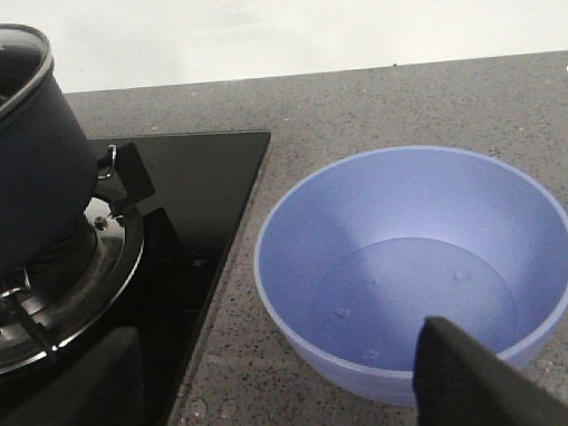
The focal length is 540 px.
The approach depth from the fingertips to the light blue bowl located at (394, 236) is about 213 millimetres.
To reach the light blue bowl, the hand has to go right.
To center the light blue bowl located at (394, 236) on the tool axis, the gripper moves 73 millimetres to the right and 62 millimetres down.
